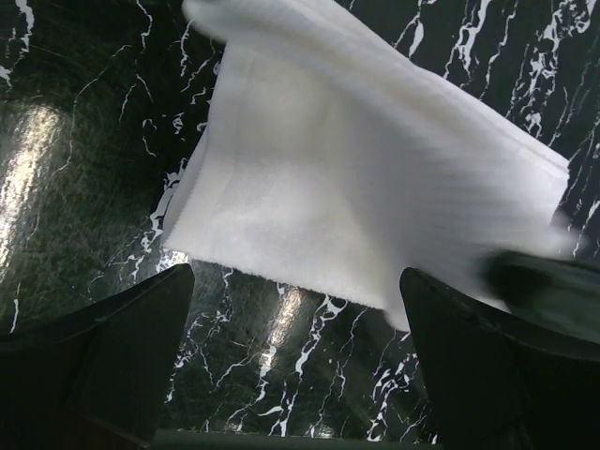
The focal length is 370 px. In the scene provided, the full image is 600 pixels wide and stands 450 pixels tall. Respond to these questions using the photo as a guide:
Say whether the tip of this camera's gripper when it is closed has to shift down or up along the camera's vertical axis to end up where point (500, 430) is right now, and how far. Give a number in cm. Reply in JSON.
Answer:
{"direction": "down", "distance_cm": 2.4}

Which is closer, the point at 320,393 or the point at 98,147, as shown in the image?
the point at 98,147

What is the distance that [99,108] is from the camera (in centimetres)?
21.0

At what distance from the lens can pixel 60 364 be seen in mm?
67

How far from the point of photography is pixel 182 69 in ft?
0.73

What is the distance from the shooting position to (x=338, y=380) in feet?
1.15

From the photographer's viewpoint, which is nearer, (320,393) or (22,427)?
(22,427)

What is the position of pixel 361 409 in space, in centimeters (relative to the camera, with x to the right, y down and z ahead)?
(6.2, 18.6, 37.4)

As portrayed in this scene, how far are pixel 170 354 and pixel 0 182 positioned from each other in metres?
0.16

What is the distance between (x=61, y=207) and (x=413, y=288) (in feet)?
0.67

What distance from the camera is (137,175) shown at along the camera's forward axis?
0.23 meters

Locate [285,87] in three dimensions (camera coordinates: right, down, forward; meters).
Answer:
(-0.010, -0.091, 0.235)

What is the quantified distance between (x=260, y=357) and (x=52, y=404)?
0.817 feet

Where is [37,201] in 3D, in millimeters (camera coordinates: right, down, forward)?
(-152, -16, 208)

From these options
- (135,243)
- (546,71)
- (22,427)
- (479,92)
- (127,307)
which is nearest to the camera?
(22,427)

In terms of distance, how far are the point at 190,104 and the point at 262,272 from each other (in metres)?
0.13

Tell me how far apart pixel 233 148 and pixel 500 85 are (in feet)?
0.90

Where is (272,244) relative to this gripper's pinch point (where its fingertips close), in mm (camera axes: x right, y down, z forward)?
(-19, -8, 115)

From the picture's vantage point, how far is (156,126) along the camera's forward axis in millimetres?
225

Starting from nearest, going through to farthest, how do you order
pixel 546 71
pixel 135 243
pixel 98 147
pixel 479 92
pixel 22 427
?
pixel 22 427, pixel 98 147, pixel 135 243, pixel 479 92, pixel 546 71

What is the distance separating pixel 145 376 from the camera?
104 mm

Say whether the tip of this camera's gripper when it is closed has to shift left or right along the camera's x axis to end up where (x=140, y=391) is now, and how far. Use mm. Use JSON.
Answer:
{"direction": "left", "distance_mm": 43}

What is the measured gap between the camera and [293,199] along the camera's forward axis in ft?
0.84

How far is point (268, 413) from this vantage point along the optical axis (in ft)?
1.05

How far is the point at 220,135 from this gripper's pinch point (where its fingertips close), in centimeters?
12.5

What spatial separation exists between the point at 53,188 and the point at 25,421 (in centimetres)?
18.5

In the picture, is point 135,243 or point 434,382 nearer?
point 434,382
